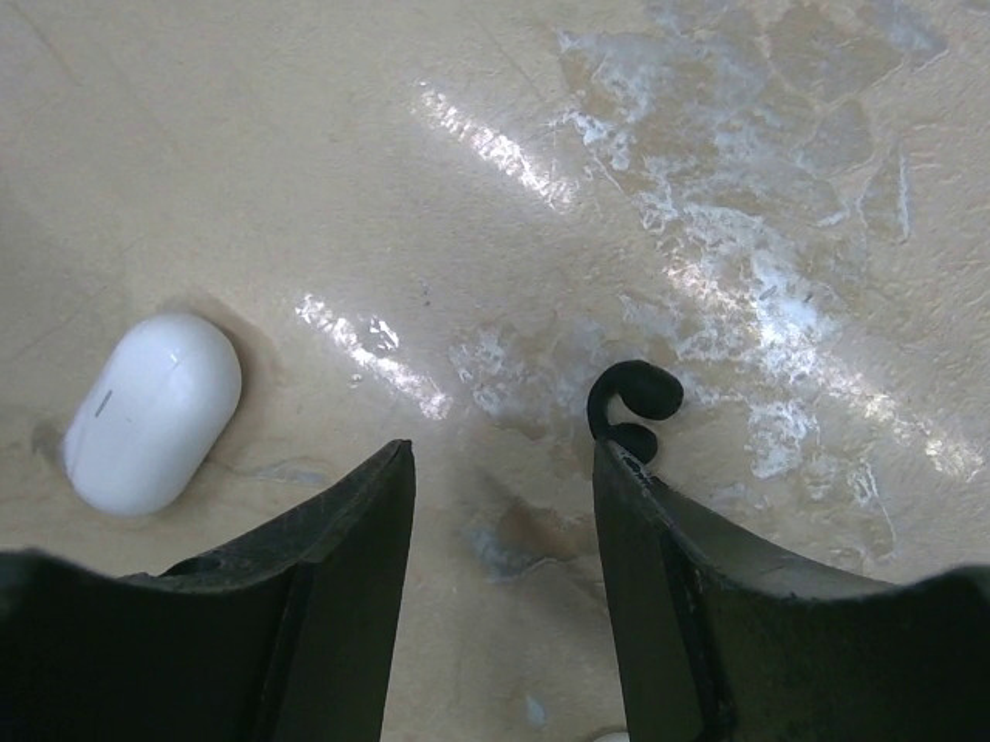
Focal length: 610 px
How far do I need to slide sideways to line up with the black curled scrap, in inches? 1.5 in right
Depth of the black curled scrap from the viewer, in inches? about 6.2 in
